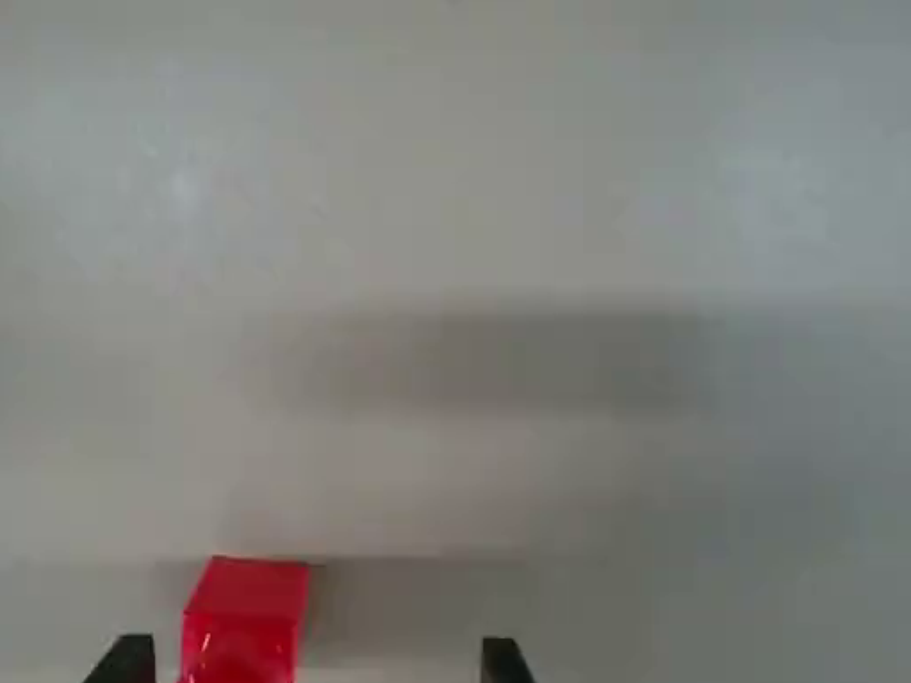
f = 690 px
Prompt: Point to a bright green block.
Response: I don't see the bright green block anywhere in the frame.

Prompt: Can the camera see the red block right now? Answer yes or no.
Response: Yes

